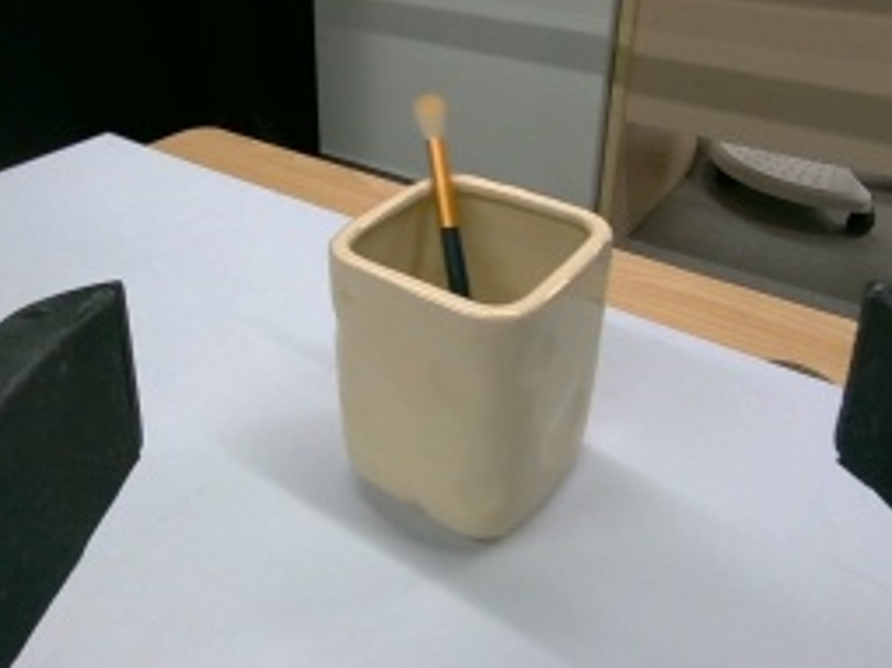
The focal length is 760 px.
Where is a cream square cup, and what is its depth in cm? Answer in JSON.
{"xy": [463, 368], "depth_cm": 23.3}
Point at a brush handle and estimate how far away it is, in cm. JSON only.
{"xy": [456, 271], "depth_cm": 28.5}
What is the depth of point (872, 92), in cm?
119.8
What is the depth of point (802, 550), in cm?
27.5
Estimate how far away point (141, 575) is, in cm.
27.0
